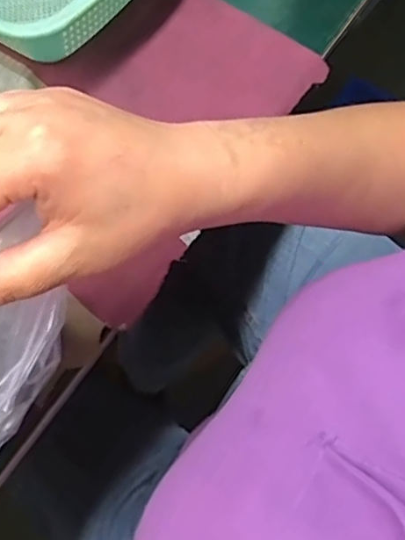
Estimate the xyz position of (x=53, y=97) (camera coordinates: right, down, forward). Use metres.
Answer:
(-0.058, -0.068, 0.222)

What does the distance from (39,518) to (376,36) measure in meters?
1.667

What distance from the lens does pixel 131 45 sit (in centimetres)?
45.5

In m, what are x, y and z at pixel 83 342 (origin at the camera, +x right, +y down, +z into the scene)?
(-0.074, 0.043, 0.376)

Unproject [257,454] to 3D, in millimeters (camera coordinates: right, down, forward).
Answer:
(24, 81, 289)

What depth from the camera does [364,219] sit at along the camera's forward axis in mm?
340

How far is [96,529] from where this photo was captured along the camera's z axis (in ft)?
1.829

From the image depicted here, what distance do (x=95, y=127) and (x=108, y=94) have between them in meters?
0.240

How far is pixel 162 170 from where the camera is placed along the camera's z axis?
0.758 ft

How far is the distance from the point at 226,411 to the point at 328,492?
0.255 ft

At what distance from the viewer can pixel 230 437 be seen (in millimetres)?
308

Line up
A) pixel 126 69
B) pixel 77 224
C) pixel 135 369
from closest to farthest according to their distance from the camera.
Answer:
pixel 77 224 → pixel 126 69 → pixel 135 369

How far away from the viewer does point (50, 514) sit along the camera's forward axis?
0.602 m

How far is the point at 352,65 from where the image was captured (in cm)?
184.4

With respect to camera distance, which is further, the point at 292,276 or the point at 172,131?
the point at 292,276

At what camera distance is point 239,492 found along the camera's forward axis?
0.927 ft

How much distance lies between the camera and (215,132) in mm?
257

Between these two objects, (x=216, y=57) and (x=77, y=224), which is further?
(x=216, y=57)

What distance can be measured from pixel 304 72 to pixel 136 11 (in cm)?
14.4

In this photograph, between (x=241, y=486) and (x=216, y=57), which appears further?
(x=216, y=57)

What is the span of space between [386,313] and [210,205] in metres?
0.099

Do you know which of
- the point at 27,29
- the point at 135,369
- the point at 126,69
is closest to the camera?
the point at 27,29

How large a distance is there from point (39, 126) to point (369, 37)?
1.804m
